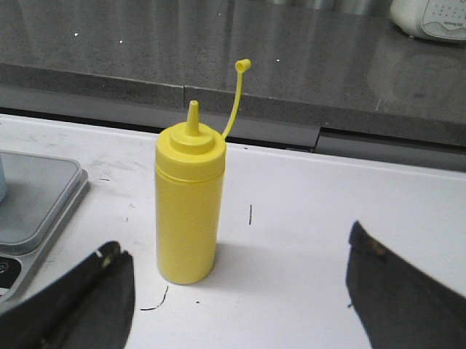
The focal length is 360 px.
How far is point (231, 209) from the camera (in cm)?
48.1
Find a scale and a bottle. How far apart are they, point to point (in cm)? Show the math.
Scale: at (46, 187), depth ~ 42.7 cm
Bottle: at (190, 148), depth ~ 28.9 cm
Offset across the image ~ 19.0 cm
Depth offset = 42.7 - 28.9 = 13.8 cm
Total distance = sqrt(offset across the image**2 + depth offset**2) = sqrt(19.0**2 + 13.8**2) = 23.5 cm
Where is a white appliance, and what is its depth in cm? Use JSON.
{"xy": [434, 19], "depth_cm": 81.9}
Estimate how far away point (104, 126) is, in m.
0.611
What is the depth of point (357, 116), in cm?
55.1
